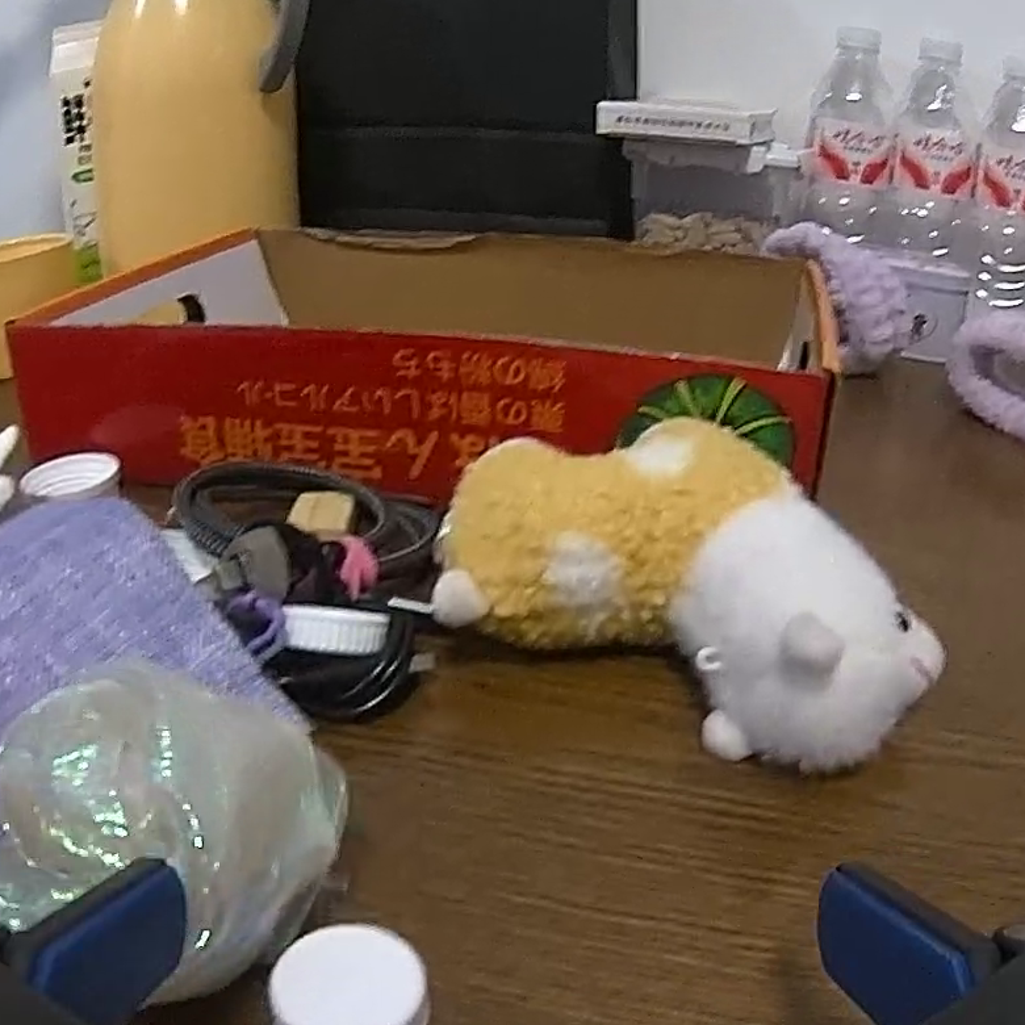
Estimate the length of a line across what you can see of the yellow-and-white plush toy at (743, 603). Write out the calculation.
True size: about 13.2 cm
Endpoints: (466, 470), (925, 690)
Size in pixels = sqrt((925 - 466)^2 + (690 - 470)^2) = 509 px
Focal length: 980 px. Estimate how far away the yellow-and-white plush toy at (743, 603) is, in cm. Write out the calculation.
Distance = focal length * true size / size in pixels = 980 * 13.2 / 509 = 25.4 cm
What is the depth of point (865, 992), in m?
0.12
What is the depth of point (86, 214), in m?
0.64
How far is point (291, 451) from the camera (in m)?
0.35
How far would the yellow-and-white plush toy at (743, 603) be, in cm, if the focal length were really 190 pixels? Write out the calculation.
Distance = focal length * true size / size in pixels = 190 * 13.2 / 509 = 4.9 cm
